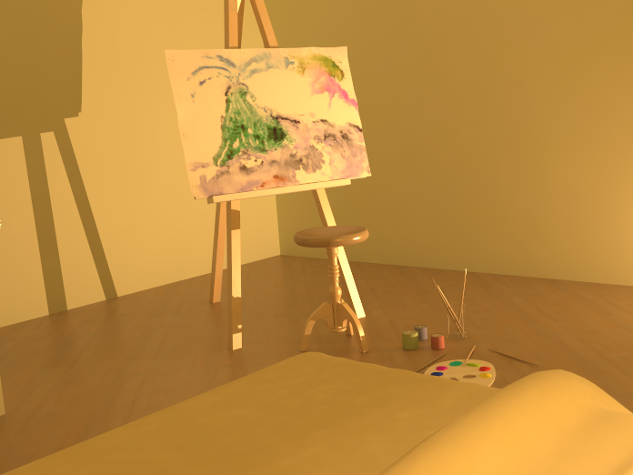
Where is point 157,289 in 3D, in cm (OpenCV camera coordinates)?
(-105, 35, 541)

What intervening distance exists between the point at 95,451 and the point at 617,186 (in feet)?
11.7

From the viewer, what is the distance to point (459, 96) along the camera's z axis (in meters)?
5.07

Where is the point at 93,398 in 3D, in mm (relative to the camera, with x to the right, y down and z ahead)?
(-918, 660, 3374)

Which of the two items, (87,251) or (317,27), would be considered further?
(317,27)

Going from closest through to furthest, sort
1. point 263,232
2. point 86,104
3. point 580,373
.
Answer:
point 580,373
point 86,104
point 263,232

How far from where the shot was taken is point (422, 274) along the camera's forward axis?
5265 mm

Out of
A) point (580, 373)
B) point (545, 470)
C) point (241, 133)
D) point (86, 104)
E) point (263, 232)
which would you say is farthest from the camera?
point (263, 232)

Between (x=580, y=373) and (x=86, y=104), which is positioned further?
(x=86, y=104)

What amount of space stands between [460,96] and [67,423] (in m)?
3.14

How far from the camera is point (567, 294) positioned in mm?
4454

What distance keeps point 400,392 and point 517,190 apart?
10.5 feet

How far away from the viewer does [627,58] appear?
4331 millimetres

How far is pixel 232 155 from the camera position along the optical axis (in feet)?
12.9

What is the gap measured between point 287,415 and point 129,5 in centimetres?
404

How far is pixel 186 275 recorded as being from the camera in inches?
225

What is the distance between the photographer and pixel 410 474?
137 centimetres

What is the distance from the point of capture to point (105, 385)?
3.52 meters

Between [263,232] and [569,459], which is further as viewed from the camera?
[263,232]

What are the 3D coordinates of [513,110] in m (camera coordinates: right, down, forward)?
(1.19, -0.77, 4.84)

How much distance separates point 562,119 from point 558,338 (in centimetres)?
154

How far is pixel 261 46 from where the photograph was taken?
241 inches

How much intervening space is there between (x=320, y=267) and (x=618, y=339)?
2.57m
